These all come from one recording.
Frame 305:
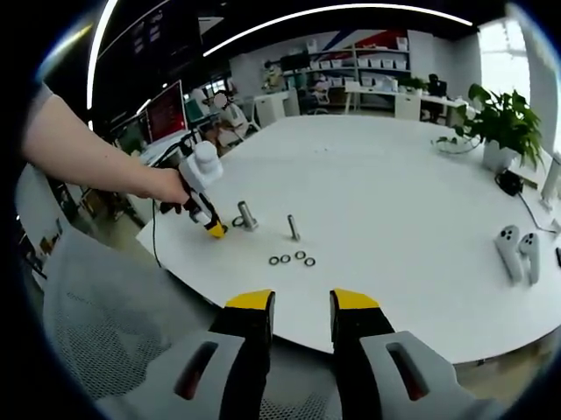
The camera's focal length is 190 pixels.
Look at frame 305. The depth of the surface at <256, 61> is 3700 mm.
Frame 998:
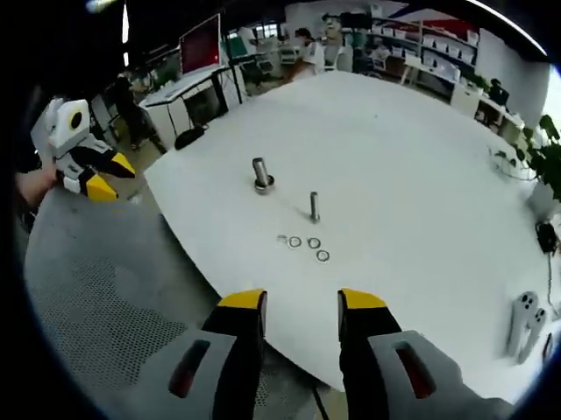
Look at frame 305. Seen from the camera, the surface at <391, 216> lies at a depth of 349 mm.
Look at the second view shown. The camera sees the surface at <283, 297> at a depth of 220 mm.
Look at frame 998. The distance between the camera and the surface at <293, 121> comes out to 482 mm.
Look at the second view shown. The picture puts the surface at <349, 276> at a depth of 226 mm.
